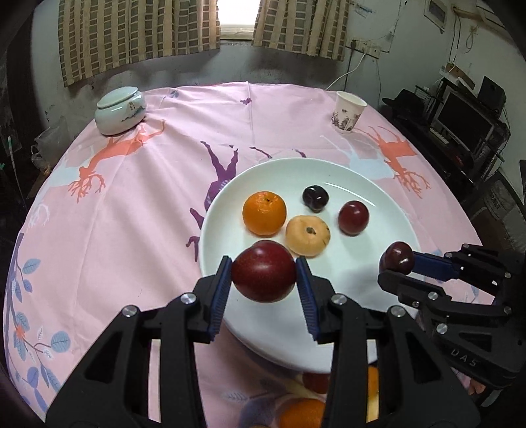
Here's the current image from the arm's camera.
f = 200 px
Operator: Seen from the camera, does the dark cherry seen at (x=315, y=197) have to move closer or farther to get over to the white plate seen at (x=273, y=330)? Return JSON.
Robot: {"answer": "closer"}
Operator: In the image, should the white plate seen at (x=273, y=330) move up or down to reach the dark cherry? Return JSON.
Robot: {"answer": "up"}
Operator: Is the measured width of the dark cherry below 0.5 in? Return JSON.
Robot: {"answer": false}
